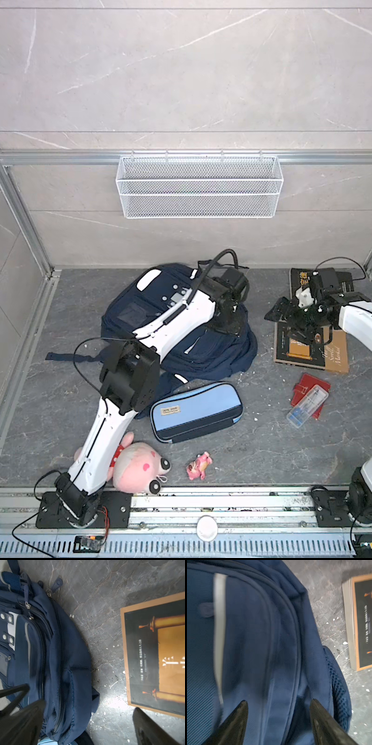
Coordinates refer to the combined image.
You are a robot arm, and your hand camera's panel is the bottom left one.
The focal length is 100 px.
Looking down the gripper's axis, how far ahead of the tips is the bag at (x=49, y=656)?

0.102 m ahead.

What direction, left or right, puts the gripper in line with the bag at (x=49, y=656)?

Easy: left.

